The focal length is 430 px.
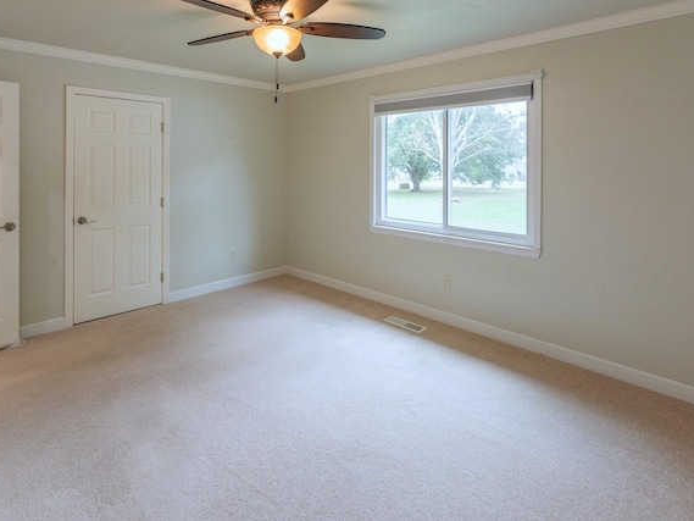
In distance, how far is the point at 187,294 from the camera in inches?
187

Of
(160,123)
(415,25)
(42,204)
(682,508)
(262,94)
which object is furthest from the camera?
(262,94)

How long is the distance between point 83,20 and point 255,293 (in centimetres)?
294

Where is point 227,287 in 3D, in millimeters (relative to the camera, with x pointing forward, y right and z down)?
(5115, -1434, 321)

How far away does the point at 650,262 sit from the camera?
2.78 meters

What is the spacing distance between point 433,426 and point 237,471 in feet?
3.54

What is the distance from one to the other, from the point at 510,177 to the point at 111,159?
3599 millimetres

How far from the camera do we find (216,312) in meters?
4.26

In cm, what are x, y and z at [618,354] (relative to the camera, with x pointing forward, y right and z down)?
(296, 188, 65)

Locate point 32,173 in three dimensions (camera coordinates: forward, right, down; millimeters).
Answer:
(3533, -2612, -719)

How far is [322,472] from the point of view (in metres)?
2.00

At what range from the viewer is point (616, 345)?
297 centimetres

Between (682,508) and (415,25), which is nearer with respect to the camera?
(682,508)

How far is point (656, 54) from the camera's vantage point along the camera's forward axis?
8.72 ft

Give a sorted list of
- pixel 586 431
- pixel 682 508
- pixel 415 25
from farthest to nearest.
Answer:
pixel 415 25 → pixel 586 431 → pixel 682 508

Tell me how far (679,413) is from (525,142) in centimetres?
211

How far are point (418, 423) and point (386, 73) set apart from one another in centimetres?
335

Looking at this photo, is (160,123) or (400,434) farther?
(160,123)

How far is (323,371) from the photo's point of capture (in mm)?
3034

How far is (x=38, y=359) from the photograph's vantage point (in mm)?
3171

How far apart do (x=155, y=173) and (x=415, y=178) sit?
263cm

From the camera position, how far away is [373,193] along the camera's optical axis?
4.58m

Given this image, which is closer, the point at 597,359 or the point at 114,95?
the point at 597,359
